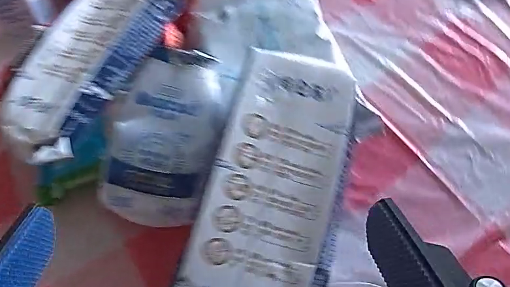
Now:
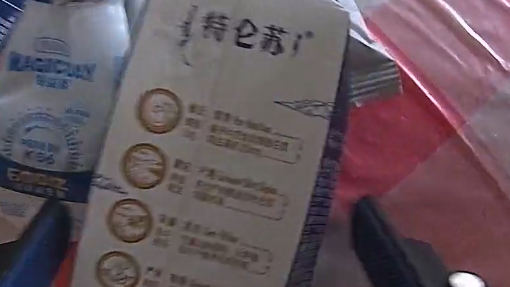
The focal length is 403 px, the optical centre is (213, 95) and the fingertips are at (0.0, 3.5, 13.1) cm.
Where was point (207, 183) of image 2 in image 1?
[281, 166]
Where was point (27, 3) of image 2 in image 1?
[151, 61]
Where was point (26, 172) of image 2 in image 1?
[141, 173]
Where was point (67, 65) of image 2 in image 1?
[177, 105]
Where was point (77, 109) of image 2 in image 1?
[183, 133]
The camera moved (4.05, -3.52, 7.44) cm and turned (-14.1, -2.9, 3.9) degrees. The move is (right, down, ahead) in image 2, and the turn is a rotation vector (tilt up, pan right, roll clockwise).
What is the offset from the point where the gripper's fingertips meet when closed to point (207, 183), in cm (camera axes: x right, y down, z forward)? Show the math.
In image 1: (281, 166)
Lens distortion: small
Corrected for the turn = (281, 166) rotated by (14.1, 2.9, -3.9) degrees = (303, 61)
Disparity in y = 61 - 183 = -122 px
Pixels from centre = 61 - 95 = -34 px
Depth = (focal length * move down - pixels from centre * move ahead) / disparity = (403 * (-3.52) - (-34) * 7.44) / (-122) = (-1418.56 - (-252.96)) / (-122) = -1165.6 / (-122) = 9.6 cm
Right of the camera = (x - centre x) * depth / focal length = (207 - 213) * 9.6 / 403 = -0.1 cm
Down from the camera = (y - centre y) * depth / focal length = (183 - 95) * 9.6 / 403 = 2.1 cm
Offset = (right, down, depth) - fingertips = (-0.1, 2.1, 9.6) - (0.0, 3.5, 13.1) = (-0.1, -1.4, -3.5) cm
Is that point where the fingertips would close? no
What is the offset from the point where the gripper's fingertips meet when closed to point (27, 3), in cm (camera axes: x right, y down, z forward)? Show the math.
In image 1: (151, 61)
Lens distortion: too large to triangulate
Depth: about 12.9 cm
Right of the camera: about -6.6 cm
Down from the camera: about -3.2 cm
Offset = (right, down, depth) - fingertips = (-6.6, -3.2, 12.9) - (0.0, 3.5, 13.1) = (-6.6, -6.7, -0.2) cm
Is that point where the fingertips would close? no
